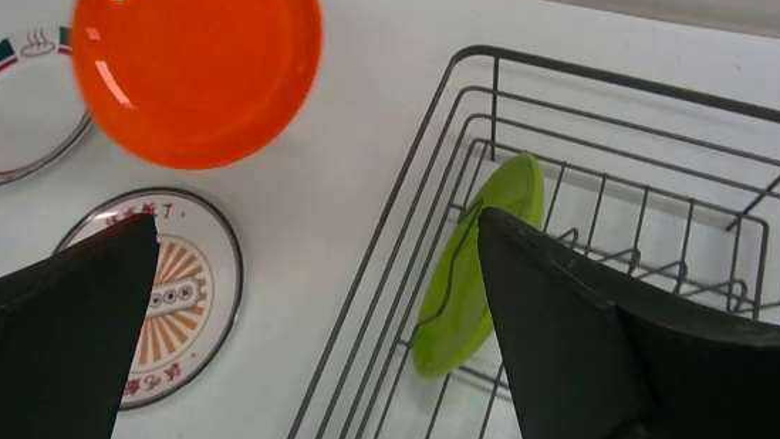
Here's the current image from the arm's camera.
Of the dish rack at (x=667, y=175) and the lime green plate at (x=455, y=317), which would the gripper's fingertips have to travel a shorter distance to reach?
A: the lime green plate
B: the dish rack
A

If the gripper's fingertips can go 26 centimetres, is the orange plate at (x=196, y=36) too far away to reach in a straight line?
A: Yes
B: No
B

